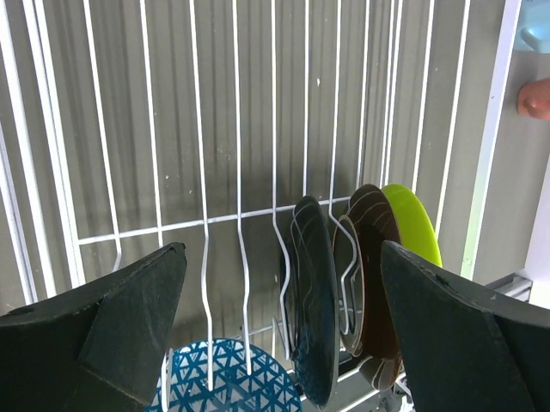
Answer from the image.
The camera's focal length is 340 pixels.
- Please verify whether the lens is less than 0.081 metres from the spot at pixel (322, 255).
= Nope
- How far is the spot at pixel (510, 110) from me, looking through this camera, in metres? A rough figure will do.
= 0.48
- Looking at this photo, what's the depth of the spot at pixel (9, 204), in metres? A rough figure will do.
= 0.20
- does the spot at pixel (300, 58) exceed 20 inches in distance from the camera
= Nope
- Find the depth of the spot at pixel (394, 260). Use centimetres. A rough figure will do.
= 13
